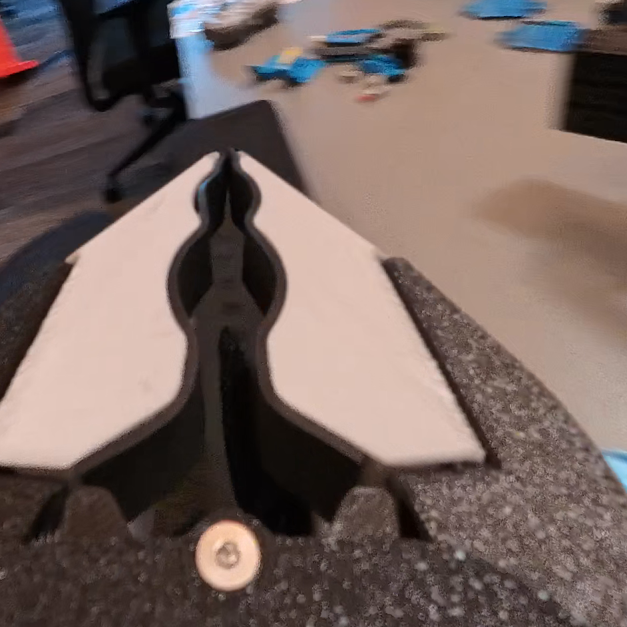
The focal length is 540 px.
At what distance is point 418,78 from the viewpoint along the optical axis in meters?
0.484

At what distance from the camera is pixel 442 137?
1.404 ft

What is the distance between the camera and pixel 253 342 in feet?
1.025

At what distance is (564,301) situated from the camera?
1.075 ft

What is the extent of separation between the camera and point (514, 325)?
0.322 metres

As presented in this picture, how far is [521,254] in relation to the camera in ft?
1.148

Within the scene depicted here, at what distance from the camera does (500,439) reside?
2.92 inches

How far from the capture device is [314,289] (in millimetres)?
91

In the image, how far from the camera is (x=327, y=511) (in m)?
0.081
